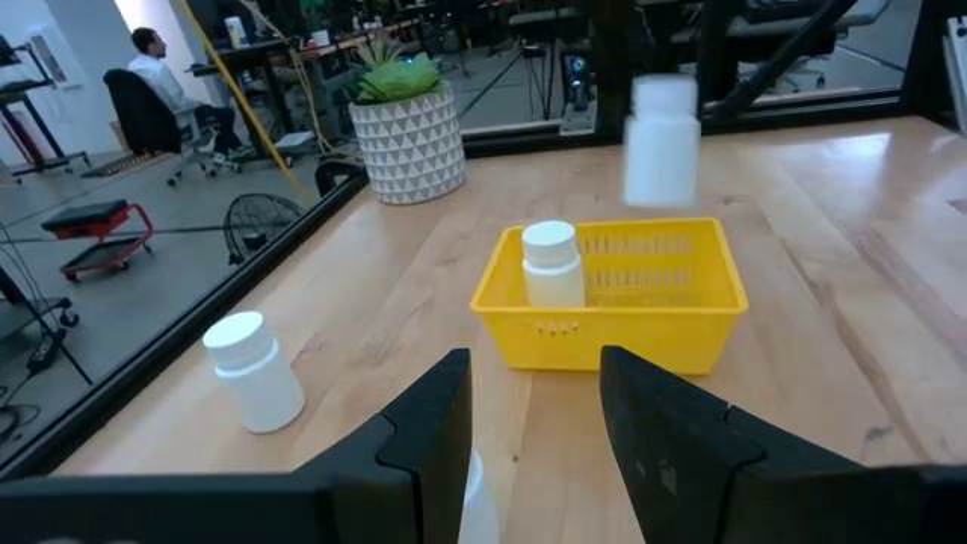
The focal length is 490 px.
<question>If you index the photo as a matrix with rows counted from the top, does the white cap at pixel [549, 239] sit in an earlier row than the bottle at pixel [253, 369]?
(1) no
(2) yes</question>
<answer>(2)</answer>
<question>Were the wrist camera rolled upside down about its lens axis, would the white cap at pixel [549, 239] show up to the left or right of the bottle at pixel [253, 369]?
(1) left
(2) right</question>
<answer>(1)</answer>
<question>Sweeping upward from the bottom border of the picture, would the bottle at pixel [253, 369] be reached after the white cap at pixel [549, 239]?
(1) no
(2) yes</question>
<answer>(1)</answer>
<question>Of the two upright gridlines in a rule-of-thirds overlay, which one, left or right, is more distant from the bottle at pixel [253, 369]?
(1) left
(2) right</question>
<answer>(2)</answer>
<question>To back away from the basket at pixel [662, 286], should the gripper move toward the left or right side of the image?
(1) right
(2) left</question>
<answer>(2)</answer>
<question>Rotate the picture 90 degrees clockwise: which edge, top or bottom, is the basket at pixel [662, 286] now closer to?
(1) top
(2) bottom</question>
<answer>(2)</answer>
